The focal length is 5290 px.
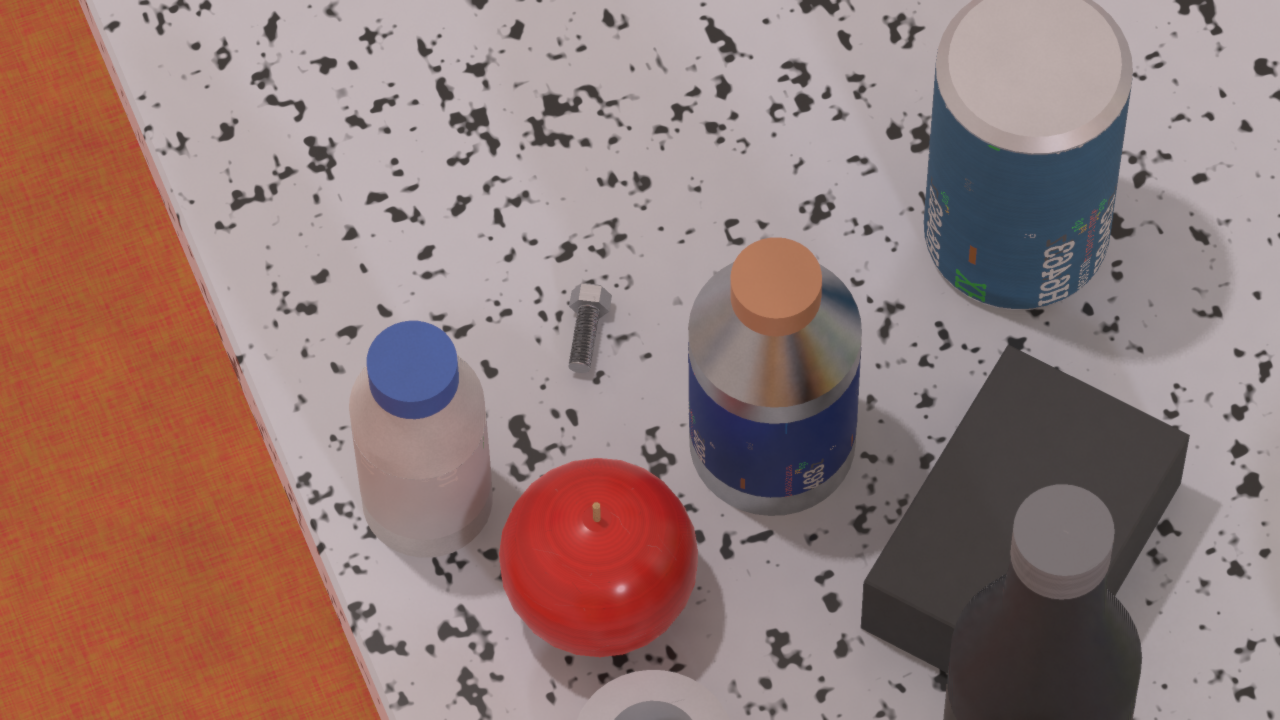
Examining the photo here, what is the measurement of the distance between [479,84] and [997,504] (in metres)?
0.26

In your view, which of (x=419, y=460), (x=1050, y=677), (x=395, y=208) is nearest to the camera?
(x=1050, y=677)

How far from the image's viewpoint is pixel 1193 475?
72.21 inches

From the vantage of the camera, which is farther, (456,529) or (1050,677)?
(456,529)

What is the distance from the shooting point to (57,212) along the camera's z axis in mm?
2776

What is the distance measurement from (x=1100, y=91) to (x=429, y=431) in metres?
0.25

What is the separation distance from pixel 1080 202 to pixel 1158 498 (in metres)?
0.10

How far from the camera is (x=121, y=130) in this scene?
2.80 meters

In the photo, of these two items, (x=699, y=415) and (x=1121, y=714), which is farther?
(x=699, y=415)

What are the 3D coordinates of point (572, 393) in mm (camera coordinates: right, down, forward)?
(-24, 12, 1851)

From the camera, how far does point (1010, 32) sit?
5.820 ft

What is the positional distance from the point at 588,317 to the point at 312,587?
0.85 m

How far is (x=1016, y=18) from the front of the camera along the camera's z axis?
1.78 m

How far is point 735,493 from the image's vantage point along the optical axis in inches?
71.67

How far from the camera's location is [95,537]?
2.69m

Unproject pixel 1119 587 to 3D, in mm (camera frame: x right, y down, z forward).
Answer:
(164, 78, 1813)

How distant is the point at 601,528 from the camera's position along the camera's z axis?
1759 mm
